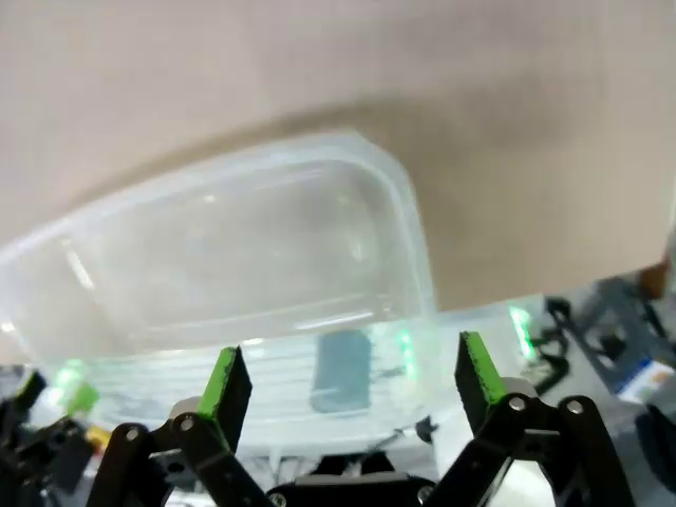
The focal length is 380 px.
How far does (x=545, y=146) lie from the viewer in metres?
0.232

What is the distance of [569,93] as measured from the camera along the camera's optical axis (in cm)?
20.9

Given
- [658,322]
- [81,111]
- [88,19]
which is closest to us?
[88,19]

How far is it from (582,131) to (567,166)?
0.029 metres

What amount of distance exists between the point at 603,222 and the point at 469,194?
0.124 metres

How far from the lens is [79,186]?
0.270 meters

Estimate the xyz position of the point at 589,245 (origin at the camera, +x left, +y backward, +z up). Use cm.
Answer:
(-21.0, -27.1, 1.3)

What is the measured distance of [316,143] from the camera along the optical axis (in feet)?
0.803

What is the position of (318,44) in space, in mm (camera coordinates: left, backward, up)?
(12, -210, 134)

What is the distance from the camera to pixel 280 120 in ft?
0.780

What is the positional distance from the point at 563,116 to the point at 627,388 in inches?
51.19

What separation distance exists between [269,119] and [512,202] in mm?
180

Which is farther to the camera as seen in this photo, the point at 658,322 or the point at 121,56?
the point at 658,322

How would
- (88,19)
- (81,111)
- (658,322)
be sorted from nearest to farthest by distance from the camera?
(88,19) → (81,111) → (658,322)

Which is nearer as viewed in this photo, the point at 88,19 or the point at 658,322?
the point at 88,19

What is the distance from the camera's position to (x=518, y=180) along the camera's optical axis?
0.247 m

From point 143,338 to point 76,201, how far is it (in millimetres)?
161

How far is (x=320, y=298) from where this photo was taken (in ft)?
1.035

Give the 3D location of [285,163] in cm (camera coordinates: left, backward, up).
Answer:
(3.6, -25.3, 6.7)

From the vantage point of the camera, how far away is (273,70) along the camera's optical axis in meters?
0.220

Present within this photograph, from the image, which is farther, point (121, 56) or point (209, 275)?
point (209, 275)

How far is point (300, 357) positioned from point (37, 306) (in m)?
0.329

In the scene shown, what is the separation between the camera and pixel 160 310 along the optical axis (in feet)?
1.110
